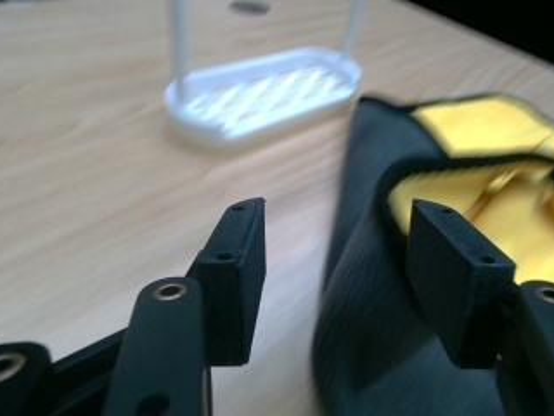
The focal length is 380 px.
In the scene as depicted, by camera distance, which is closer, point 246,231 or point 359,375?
point 246,231

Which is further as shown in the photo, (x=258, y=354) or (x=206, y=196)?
(x=206, y=196)

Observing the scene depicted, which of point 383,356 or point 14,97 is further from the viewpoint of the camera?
point 14,97

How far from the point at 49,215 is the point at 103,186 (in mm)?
33

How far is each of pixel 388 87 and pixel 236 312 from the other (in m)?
0.335

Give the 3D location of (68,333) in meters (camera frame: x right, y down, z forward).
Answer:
(-0.090, 0.054, 0.167)

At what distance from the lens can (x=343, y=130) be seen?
29.7cm

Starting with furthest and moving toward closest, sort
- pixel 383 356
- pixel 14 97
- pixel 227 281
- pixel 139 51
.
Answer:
pixel 139 51 → pixel 14 97 → pixel 383 356 → pixel 227 281

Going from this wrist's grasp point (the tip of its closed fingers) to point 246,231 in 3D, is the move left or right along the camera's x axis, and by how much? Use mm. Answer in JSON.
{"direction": "left", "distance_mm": 24}

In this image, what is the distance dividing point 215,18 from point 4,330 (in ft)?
1.260

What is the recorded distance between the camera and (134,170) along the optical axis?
0.795 feet

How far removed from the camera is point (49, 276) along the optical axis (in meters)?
0.186

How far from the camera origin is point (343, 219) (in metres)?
0.222

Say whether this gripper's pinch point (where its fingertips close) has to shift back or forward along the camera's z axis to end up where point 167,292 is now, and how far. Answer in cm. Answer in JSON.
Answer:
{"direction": "back", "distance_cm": 4.0}

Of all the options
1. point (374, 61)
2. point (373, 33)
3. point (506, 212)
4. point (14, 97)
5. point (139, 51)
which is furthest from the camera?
point (373, 33)

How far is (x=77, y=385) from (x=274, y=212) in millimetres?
170

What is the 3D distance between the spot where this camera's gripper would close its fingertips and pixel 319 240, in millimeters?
105

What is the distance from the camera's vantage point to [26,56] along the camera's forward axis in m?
0.328

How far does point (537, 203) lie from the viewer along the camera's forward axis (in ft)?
0.768

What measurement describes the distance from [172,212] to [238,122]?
0.278 ft

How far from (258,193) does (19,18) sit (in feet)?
1.066

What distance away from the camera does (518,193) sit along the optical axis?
23.3cm

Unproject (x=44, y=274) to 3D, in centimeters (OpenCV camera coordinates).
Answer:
(-11.1, 3.2, 18.6)

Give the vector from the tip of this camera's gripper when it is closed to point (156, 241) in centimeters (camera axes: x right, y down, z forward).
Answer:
(-8.1, 1.0, 9.3)

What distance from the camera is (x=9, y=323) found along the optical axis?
169 millimetres

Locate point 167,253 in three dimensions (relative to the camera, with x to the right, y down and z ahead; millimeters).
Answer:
(-57, 24, 201)

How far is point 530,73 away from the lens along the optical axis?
425 millimetres
